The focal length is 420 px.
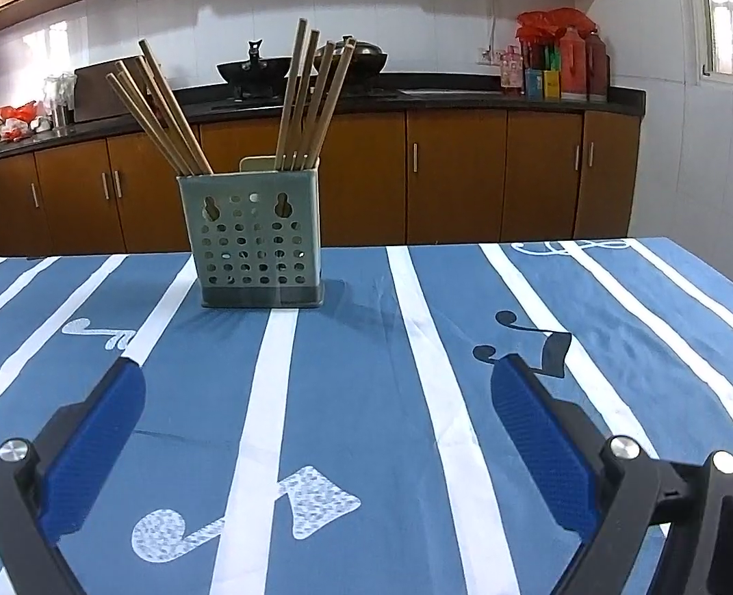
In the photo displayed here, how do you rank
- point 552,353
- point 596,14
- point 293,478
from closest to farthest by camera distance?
point 293,478, point 552,353, point 596,14

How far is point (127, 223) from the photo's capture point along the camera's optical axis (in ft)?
4.776

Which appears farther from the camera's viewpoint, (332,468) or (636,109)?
(636,109)

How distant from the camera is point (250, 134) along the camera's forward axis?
4.528ft

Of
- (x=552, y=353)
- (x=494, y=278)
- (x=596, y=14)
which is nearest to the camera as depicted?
(x=552, y=353)

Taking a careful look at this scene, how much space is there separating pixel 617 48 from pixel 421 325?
207.4 cm

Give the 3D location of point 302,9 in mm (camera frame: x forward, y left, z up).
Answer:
(1630, 275, 1353)

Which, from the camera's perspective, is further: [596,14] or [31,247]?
[596,14]

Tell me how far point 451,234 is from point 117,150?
1367 millimetres

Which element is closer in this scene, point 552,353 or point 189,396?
point 189,396

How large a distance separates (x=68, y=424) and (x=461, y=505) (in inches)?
8.65

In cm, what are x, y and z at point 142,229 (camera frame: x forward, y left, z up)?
(148.0, 88.1, 25.4)

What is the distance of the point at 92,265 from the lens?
1.659 ft

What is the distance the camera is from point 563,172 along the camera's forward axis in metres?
1.612

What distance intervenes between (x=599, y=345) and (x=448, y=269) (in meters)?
0.214

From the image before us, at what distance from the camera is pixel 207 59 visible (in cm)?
167.4

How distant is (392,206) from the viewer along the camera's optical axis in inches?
62.55

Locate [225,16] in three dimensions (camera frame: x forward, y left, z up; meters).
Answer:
(1.587, 0.647, 1.329)

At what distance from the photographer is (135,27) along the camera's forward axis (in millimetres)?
1520

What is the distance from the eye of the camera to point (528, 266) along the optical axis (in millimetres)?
518

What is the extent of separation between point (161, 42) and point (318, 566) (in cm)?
218.0

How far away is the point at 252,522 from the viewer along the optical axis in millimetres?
213

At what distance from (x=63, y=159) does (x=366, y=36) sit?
1.488m
